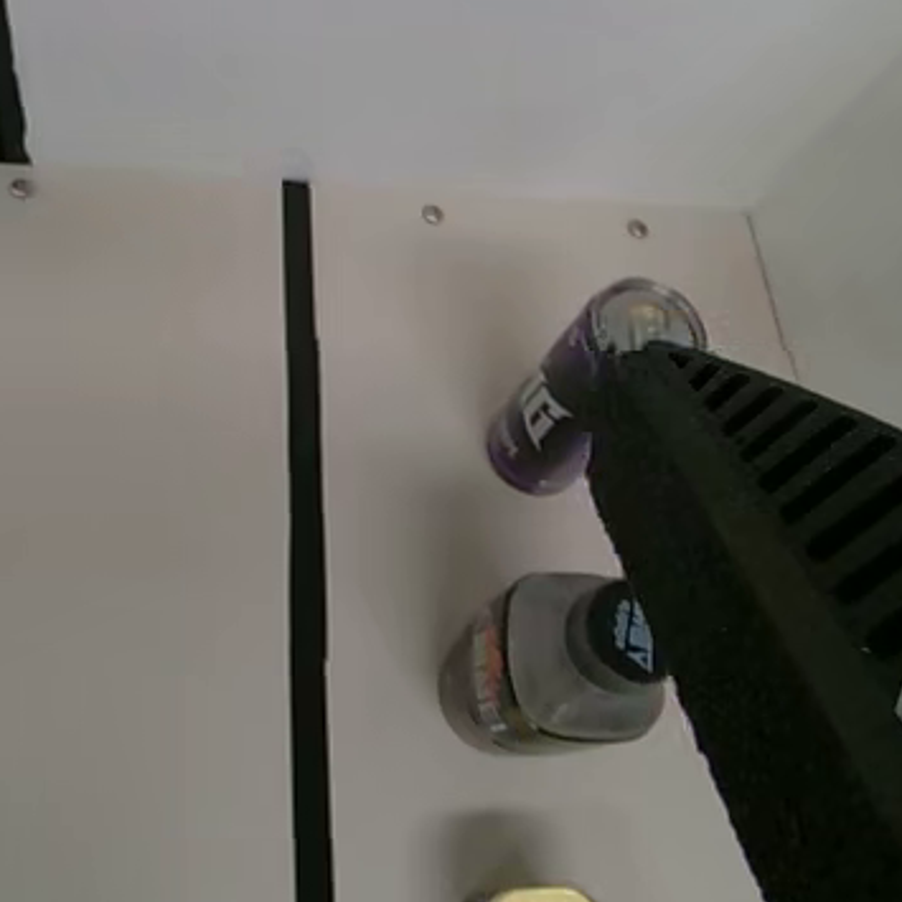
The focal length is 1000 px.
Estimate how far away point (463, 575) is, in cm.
53.4
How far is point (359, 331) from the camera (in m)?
0.595
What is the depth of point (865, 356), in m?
0.568
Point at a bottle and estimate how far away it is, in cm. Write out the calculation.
Position in the image: (552, 672)
Opposite edges: (552, 575), (552, 750)
Apparent span = 750 - 575 = 175 px
Physical span ~ 6.9 cm
Distance from the camera = focal length * physical span / apparent span = 1000 * 6.9 / 175 = 39.4 cm
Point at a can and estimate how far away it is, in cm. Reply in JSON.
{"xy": [539, 448], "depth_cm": 51.5}
